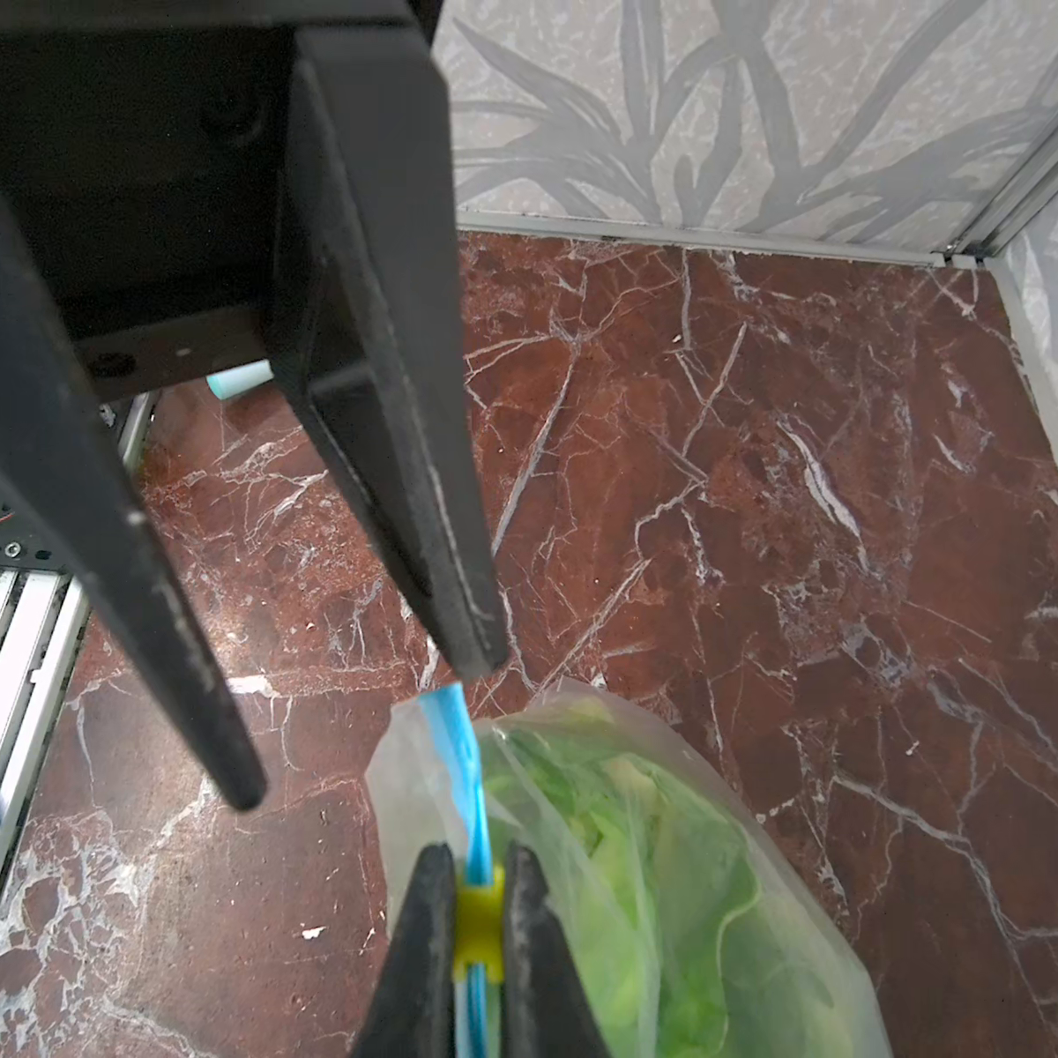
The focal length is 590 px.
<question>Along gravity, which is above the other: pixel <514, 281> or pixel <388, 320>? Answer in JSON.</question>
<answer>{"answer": "pixel <388, 320>"}</answer>
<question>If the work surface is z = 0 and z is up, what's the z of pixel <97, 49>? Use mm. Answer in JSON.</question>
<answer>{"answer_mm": 351}</answer>
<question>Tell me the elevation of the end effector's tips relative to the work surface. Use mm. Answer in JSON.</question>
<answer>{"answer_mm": 285}</answer>
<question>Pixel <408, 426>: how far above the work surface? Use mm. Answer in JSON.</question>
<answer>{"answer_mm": 324}</answer>
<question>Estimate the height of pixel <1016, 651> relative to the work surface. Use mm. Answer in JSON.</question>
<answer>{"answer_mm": 0}</answer>
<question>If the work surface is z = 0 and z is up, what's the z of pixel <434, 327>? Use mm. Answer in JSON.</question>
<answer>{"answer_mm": 329}</answer>
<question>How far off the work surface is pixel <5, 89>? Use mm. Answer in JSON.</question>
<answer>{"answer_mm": 350}</answer>
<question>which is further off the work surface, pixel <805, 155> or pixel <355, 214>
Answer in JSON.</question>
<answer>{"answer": "pixel <355, 214>"}</answer>
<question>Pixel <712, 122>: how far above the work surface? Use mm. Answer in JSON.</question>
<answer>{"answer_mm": 51}</answer>
